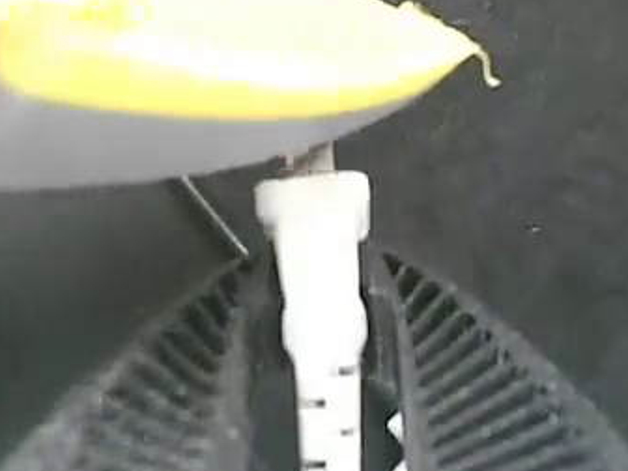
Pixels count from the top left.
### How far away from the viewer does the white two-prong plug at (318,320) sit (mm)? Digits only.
116

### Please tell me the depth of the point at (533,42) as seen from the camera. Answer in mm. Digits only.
202

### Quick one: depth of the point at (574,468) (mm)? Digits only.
86

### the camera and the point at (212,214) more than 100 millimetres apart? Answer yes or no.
Yes.

